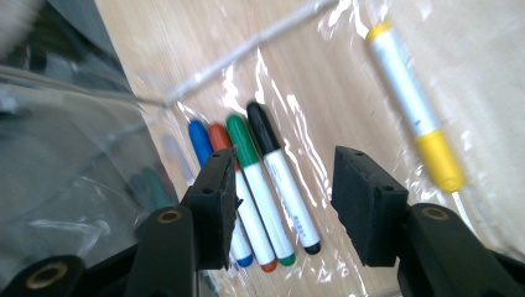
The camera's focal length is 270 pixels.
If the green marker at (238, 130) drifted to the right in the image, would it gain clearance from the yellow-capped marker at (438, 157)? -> no
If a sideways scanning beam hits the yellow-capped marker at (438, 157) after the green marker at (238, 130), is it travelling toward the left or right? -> right
